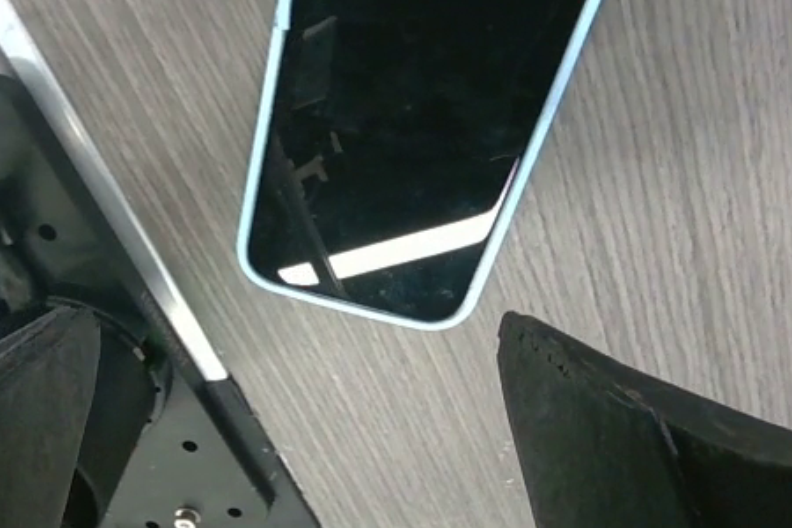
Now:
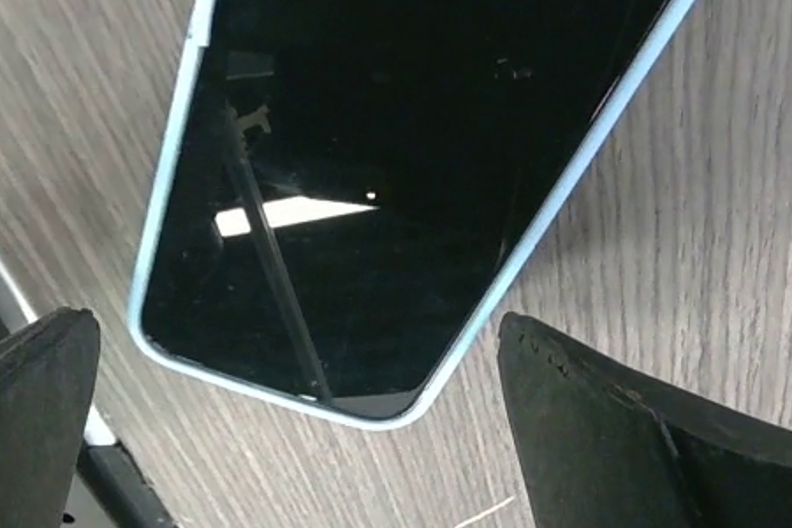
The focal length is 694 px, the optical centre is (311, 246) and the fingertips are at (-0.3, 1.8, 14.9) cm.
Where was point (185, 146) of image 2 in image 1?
[276, 104]
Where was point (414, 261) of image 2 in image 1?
[449, 179]
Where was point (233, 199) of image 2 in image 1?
[311, 144]
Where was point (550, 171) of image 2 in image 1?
[540, 97]
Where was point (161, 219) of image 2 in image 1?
[261, 163]
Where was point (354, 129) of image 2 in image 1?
[394, 80]
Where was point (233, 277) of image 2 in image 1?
[316, 206]
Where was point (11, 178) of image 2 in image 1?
[147, 152]
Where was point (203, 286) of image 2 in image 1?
[293, 217]
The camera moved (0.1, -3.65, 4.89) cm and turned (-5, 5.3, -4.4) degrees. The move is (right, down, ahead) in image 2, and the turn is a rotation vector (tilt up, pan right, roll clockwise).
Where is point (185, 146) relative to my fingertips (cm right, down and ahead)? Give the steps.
In image 1: (276, 104)
Lens distortion: small
Corrected for the turn = (276, 104) rotated by (5, -5.3, 4.4) degrees = (223, 33)
Shift in y = 33 - 146 = -113 px
Pixels from centre = 33 - 246 = -213 px
Depth = (focal length * move down - pixels from centre * move ahead) / shift = (694 * (-3.65) - (-213) * 4.89) / (-113) = (-2533.1 - (-1041.57)) / (-113) = -1491.53 / (-113) = 13.2 cm
Right of the camera = (x - centre x) * depth / focal length = (185 - 311) * 13.2 / 694 = -2.4 cm
Down from the camera = (y - centre y) * depth / focal length = (146 - 246) * 13.2 / 694 = -1.9 cm
From the fingertips = (right, down, depth) - fingertips = (-2.4, -1.9, 13.2) - (-0.3, 1.8, 14.9) = (-2.1, -3.7, -1.7) cm
Between the fingers? no
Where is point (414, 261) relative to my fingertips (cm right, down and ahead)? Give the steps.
In image 1: (449, 179)
Lens distortion: small
Corrected for the turn = (449, 179) rotated by (5, -5.3, 4.4) degrees = (392, 127)
Shift in y = 127 - 261 = -134 px
Pixels from centre = 127 - 246 = -119 px
Depth = (focal length * move down - pixels from centre * move ahead) / shift = (694 * (-3.65) - (-119) * 4.89) / (-134) = (-2533.1 - (-581.91)) / (-134) = -1951.19 / (-134) = 14.6 cm
Right of the camera = (x - centre x) * depth / focal length = (414 - 311) * 14.6 / 694 = 2.2 cm
Down from the camera = (y - centre y) * depth / focal length = (261 - 246) * 14.6 / 694 = 0.3 cm
From the fingertips = (right, down, depth) - fingertips = (2.2, 0.3, 14.6) - (-0.3, 1.8, 14.9) = (2.5, -1.5, -0.3) cm
Between the fingers? maybe
